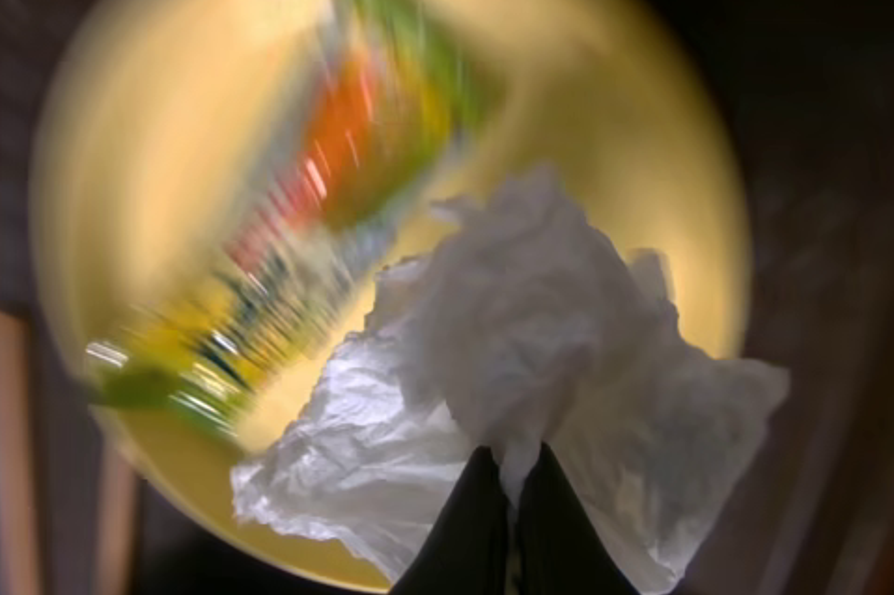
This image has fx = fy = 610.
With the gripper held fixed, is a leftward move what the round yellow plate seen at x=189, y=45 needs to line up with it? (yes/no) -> no
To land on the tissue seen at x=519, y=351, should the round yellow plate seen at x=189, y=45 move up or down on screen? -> down
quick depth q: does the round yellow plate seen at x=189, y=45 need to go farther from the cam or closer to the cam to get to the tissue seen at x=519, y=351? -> closer
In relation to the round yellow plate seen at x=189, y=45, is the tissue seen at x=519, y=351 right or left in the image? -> right
